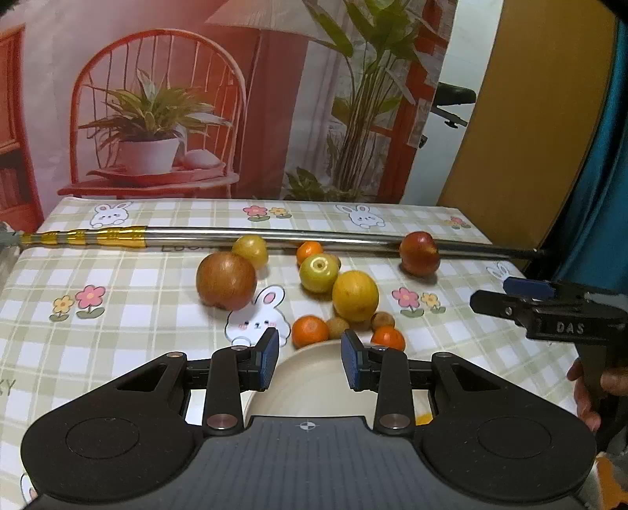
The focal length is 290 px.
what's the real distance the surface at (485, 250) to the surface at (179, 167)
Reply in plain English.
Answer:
The distance is about 681mm.
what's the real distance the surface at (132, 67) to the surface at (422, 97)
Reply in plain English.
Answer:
The distance is about 716mm.
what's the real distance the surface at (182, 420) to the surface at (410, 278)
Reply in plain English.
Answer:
The distance is about 411mm.
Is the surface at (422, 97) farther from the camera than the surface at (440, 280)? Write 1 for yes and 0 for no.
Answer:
1
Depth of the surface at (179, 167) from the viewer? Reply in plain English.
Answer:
The depth is 603mm.
